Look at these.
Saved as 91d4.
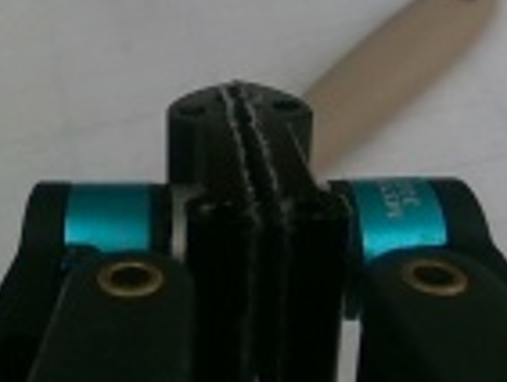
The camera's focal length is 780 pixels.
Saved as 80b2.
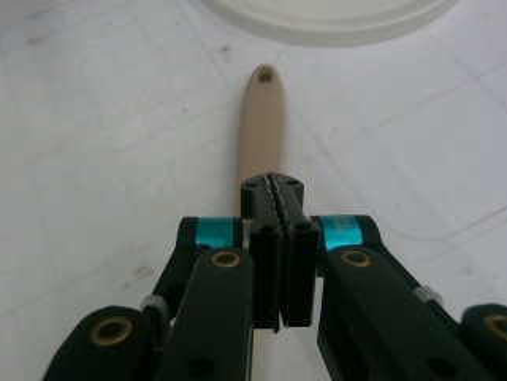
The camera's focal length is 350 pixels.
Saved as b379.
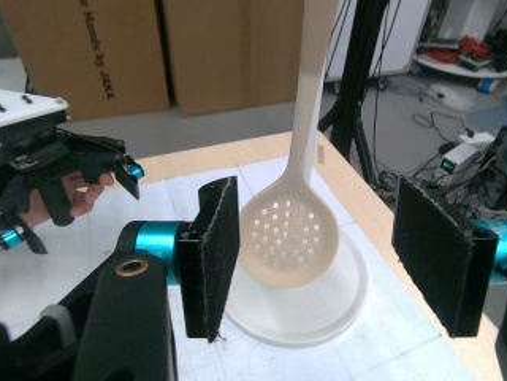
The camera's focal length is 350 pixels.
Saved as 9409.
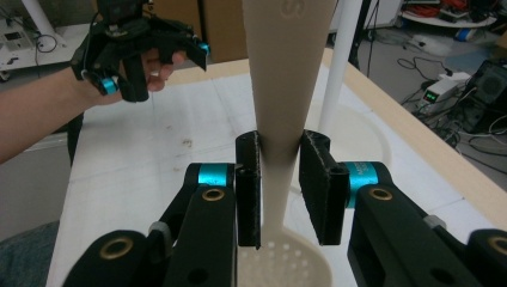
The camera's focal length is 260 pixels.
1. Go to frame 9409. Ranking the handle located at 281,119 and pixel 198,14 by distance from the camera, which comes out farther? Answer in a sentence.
Of the handle located at 281,119 and pixel 198,14, the more distant from the viewpoint is pixel 198,14.
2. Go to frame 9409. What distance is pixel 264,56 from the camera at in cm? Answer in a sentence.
By my estimate, pixel 264,56 is 6.9 cm from the camera.
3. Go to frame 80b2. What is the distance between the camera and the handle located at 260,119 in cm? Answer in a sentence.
The handle located at 260,119 lies at roughly 18.9 cm from the camera.
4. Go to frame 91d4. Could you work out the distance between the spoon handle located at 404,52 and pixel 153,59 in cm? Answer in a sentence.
The estimated distance from pixel 153,59 to the spoon handle located at 404,52 is 7.6 cm.
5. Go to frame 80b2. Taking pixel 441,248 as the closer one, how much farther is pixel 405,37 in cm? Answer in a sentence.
The extra depth of pixel 405,37 over pixel 441,248 is 5.5 cm.
